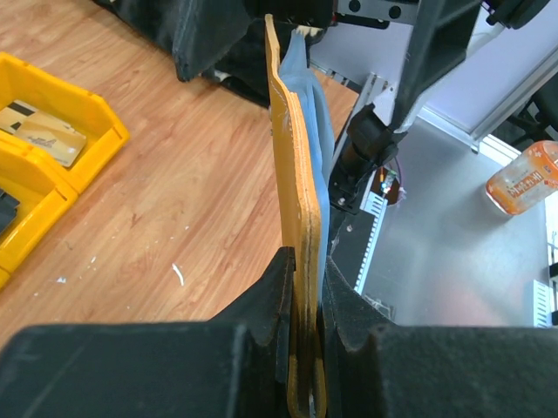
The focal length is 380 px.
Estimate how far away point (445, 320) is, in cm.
62.0
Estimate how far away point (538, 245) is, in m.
0.80
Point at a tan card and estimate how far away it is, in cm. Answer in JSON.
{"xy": [34, 131], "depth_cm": 52.1}
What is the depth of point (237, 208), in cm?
58.9
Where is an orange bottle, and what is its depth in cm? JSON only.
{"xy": [531, 178], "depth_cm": 71.8}
